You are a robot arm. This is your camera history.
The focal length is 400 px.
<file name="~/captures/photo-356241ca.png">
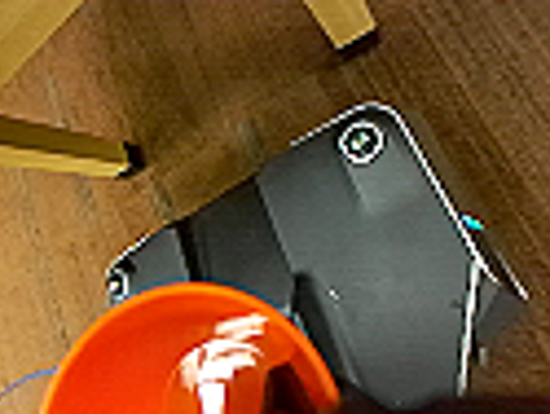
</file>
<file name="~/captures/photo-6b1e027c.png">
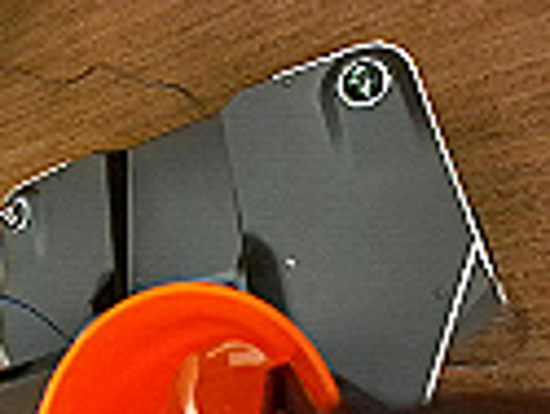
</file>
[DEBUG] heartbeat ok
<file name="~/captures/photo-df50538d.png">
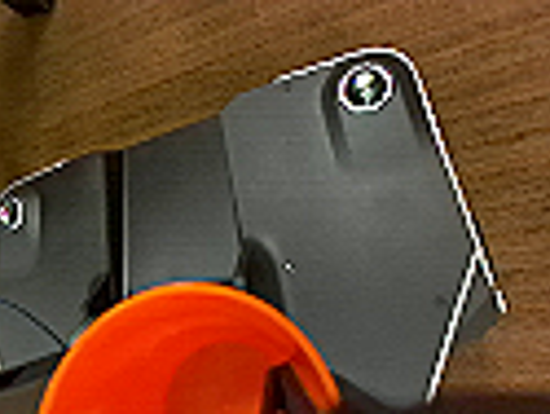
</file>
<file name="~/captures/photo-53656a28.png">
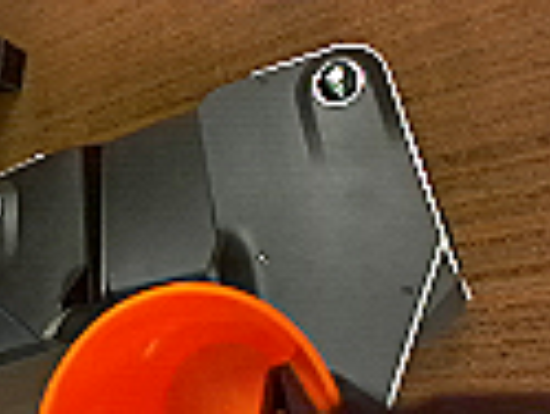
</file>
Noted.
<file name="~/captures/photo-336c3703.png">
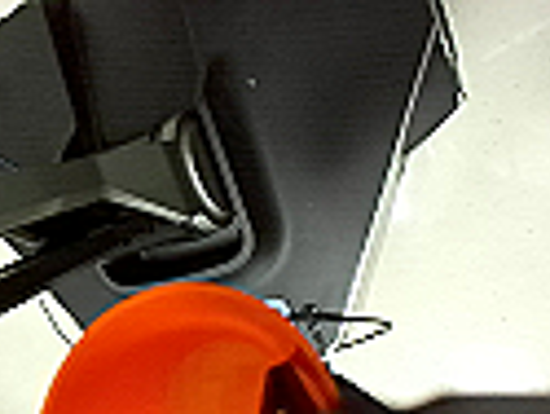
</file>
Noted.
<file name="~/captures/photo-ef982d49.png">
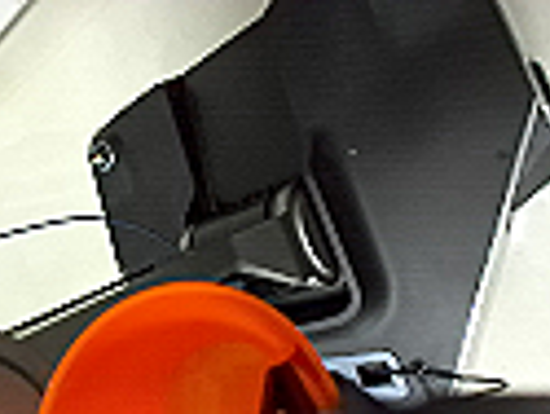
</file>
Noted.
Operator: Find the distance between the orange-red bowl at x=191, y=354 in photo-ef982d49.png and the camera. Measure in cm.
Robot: 17
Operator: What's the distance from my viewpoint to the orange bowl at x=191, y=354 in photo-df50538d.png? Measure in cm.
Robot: 15
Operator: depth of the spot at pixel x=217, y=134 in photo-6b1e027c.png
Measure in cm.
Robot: 56
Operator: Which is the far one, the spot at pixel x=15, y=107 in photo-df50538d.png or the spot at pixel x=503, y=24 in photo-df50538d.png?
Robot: spot at pixel x=15, y=107 in photo-df50538d.png
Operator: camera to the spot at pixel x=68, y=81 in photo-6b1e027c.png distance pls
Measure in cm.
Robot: 84
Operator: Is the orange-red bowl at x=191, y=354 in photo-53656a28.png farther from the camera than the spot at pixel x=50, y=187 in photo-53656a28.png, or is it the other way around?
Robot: spot at pixel x=50, y=187 in photo-53656a28.png
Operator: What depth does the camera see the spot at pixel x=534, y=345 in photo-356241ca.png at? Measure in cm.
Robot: 70
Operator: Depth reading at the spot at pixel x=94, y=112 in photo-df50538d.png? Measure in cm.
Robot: 85
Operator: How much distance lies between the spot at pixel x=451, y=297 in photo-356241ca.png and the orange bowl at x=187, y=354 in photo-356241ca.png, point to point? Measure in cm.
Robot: 43
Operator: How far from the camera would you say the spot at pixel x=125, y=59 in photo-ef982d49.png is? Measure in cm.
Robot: 98
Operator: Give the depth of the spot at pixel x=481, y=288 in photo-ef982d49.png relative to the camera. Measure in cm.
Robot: 42
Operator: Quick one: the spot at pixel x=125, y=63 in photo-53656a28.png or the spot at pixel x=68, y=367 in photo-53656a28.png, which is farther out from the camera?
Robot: spot at pixel x=125, y=63 in photo-53656a28.png
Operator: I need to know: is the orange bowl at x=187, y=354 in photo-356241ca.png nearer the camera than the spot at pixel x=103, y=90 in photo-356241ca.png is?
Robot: yes
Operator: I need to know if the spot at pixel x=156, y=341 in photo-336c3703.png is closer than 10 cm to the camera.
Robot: no
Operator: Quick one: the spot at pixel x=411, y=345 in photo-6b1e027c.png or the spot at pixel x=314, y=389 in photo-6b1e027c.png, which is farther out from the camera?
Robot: spot at pixel x=411, y=345 in photo-6b1e027c.png
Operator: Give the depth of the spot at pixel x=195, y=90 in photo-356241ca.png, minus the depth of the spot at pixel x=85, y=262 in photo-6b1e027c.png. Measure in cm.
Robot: 48
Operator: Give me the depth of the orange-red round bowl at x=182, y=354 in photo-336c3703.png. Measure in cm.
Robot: 16
